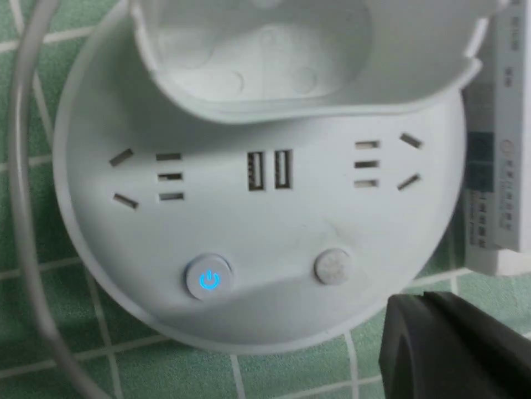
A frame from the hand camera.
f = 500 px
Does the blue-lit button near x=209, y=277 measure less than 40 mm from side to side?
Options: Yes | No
Yes

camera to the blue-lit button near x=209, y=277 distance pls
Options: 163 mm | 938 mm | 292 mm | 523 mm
163 mm

